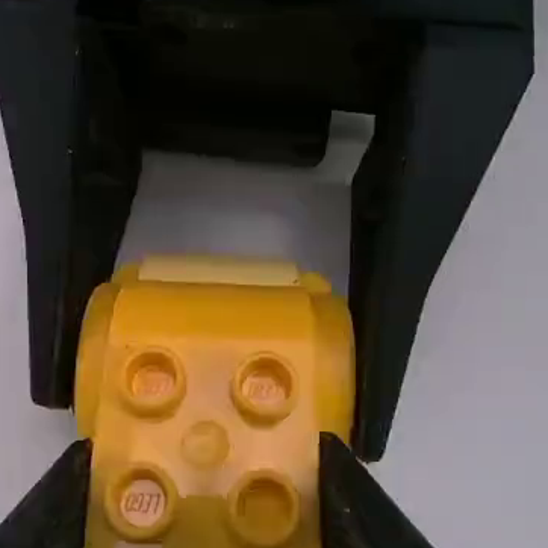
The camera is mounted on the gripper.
L/R offset to the studded yellow block from the tips? Give it in cm. -> right 0.2 centimetres
How far ahead along the tool axis is the studded yellow block from the TCP? Give it in cm. -> 0.5 centimetres
How much do I need to move up or down, in my own frame, to center the gripper on the studded yellow block? Give it in cm. -> up 1.5 centimetres
